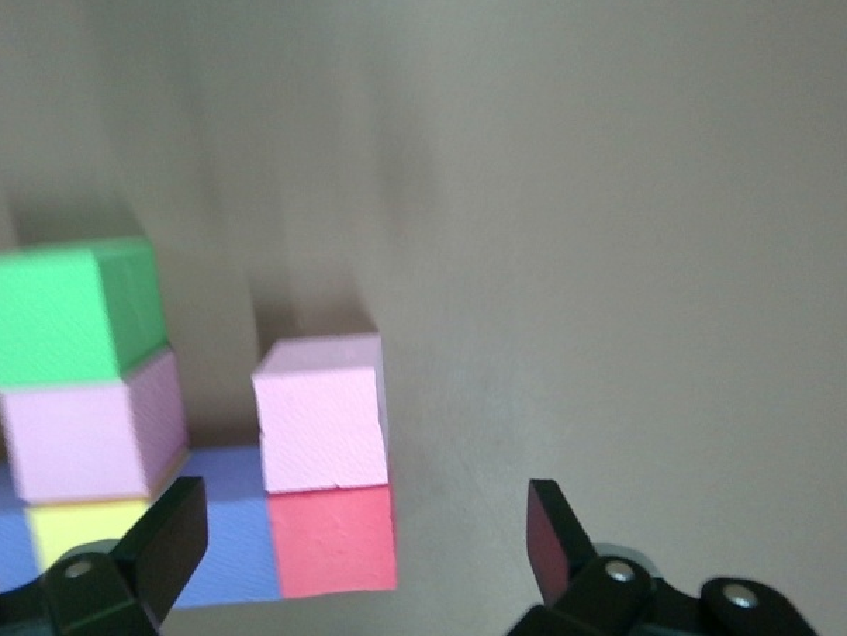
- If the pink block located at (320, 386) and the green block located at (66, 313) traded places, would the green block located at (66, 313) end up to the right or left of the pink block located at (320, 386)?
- Right
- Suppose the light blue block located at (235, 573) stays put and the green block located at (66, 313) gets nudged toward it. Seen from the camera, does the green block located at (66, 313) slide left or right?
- Right
